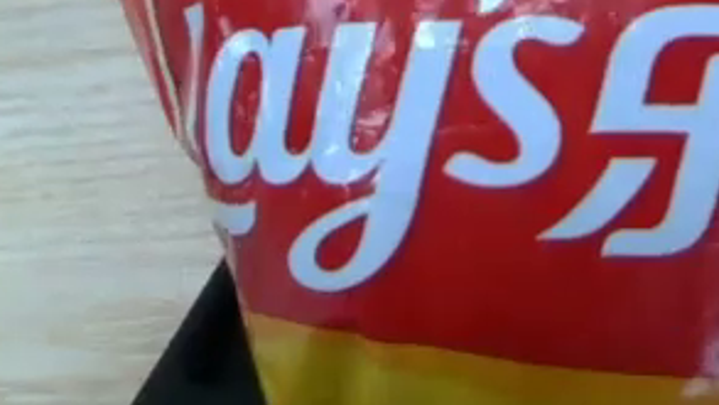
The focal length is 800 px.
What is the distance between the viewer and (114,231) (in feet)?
0.621

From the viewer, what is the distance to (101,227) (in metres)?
0.190

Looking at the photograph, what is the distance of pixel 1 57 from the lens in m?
0.202

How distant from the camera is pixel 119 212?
0.622 ft

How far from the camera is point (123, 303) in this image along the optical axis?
0.612 ft

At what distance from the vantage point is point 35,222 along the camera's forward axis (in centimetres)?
19.4

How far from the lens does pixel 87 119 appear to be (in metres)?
0.194

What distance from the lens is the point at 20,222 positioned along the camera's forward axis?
195 mm

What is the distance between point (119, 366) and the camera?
0.185 metres
